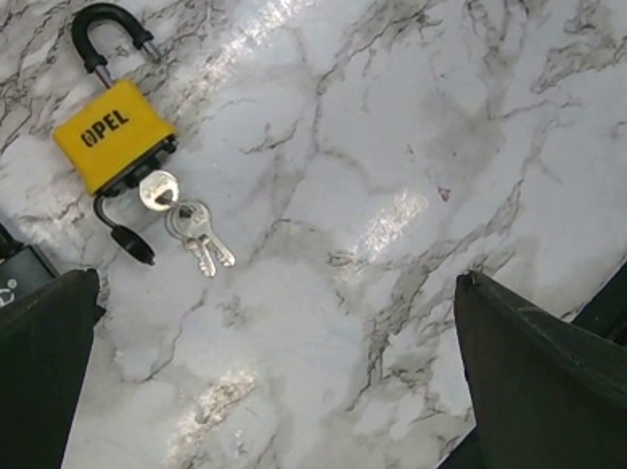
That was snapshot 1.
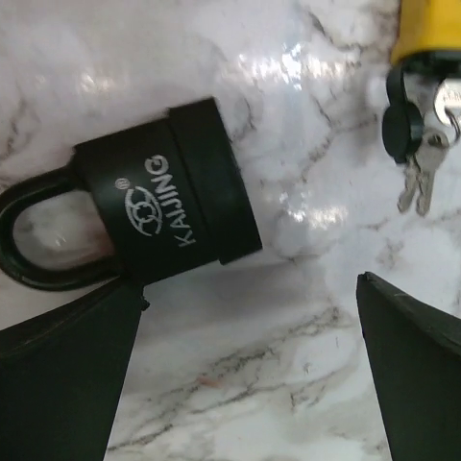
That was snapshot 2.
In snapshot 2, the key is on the right.
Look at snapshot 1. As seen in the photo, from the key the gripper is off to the right.
